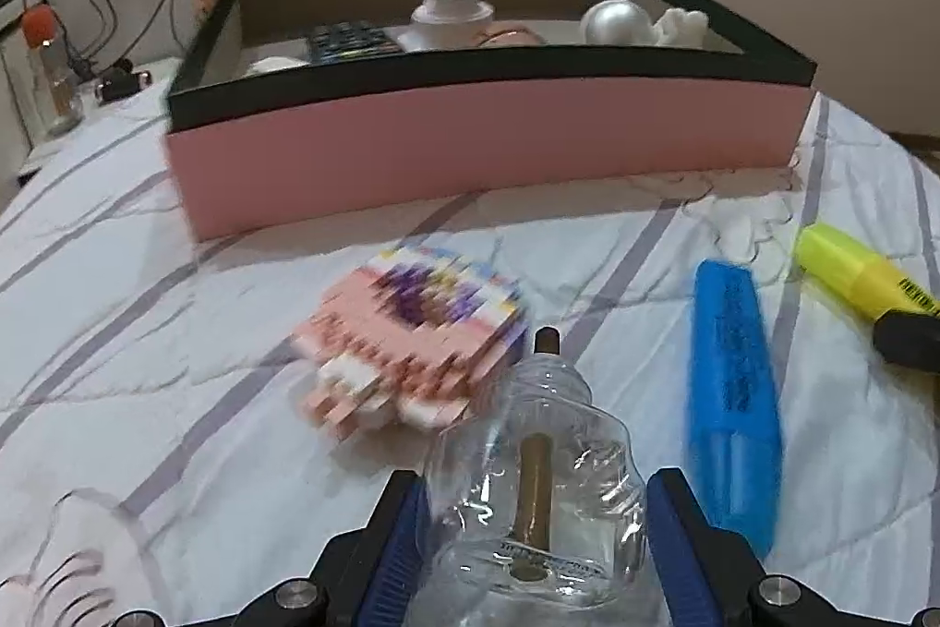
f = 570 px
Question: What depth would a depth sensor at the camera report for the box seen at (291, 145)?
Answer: About 17.7 cm.

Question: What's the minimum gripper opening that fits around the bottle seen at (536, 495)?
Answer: Around 5.0 cm, I'd say.

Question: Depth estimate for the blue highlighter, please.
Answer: The blue highlighter sits about 14.8 cm away.

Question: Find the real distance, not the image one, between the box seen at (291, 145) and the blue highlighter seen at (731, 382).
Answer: Around 16.1 cm, point to point.

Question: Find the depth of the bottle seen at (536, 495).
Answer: It's about 11.0 cm away.

